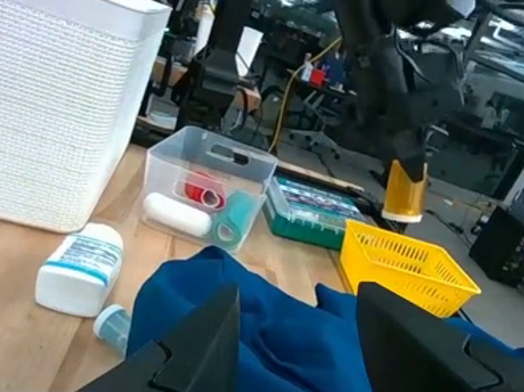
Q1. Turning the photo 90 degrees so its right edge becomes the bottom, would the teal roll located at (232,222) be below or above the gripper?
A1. Above.

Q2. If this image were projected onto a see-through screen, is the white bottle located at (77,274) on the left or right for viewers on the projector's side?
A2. Left.

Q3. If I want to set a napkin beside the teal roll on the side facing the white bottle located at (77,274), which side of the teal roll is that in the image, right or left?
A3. Left.

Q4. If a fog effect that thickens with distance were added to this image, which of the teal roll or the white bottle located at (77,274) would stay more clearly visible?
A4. The white bottle.

